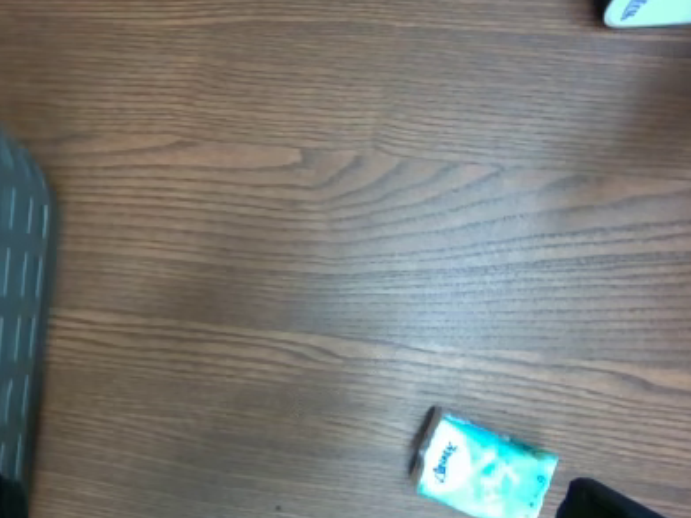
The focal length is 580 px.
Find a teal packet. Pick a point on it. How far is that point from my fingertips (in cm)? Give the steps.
Where the fingertips would meet: pixel (280, 502), depth ≈ 9.5 cm
Teal packet: pixel (481, 472), depth ≈ 34.3 cm
Ahead = object depth - fingertip depth = 34.3 - 9.5 = 24.8 cm
Right of the fingertips ≈ 11.8 cm
Down from the fingertips ≈ 7.0 cm
Distance = √(ahead² + right² + down²) = √(24.8² + 11.8² + 7.0²) = 28.3 cm
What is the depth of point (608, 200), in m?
0.369
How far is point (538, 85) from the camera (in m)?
0.375
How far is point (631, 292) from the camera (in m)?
0.366
